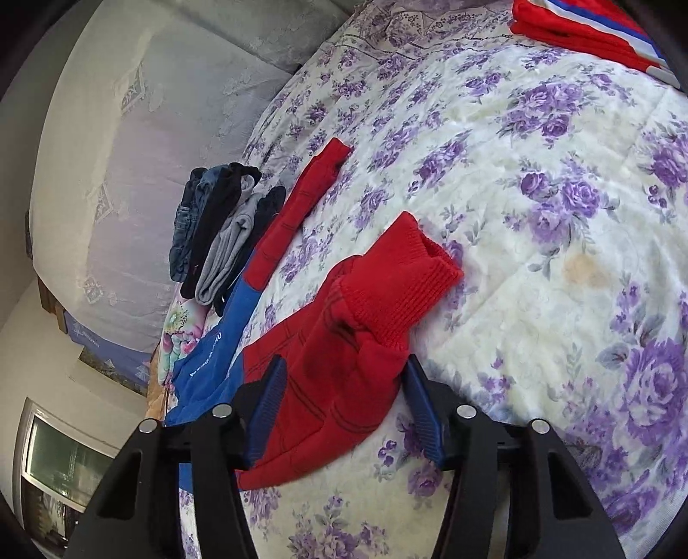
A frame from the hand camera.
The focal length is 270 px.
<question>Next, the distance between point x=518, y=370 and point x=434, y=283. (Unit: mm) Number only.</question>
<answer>50</answer>
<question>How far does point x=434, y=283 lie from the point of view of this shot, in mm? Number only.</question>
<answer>106</answer>
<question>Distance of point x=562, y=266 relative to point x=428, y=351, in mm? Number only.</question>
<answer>68</answer>
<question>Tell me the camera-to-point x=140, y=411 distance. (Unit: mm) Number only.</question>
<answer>1395</answer>
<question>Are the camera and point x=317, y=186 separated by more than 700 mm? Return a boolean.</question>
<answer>false</answer>
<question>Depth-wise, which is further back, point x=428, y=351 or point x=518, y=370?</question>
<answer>point x=428, y=351</answer>
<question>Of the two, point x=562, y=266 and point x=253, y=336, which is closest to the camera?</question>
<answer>point x=562, y=266</answer>
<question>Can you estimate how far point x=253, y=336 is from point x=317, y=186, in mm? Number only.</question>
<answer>208</answer>
